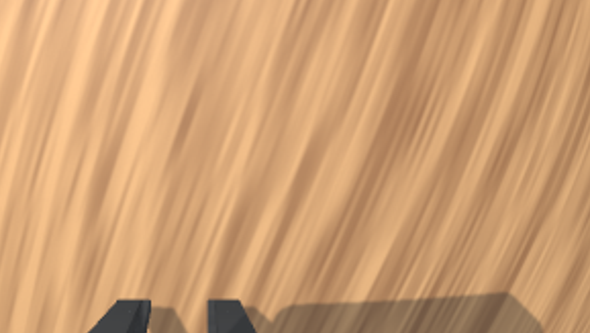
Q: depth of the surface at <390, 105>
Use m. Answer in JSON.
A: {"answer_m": 0.158}
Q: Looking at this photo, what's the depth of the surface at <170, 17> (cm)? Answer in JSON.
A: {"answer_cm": 14.1}
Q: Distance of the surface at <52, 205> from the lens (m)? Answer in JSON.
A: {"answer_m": 0.146}
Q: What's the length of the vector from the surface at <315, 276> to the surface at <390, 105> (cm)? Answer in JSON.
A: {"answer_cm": 5.8}
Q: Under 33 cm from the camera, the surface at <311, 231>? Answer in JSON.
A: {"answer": true}
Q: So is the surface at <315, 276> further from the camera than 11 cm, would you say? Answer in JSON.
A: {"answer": true}
